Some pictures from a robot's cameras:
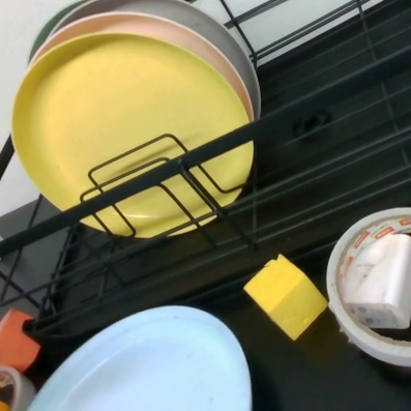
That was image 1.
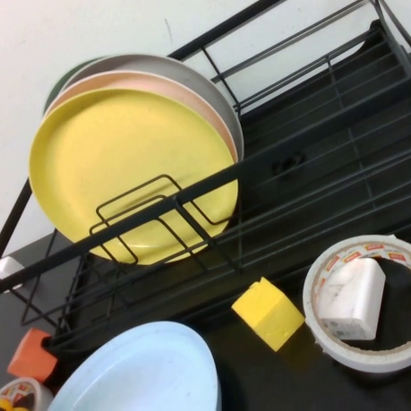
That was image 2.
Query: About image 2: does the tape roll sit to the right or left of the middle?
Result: Right.
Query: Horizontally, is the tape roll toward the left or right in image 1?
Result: Right.
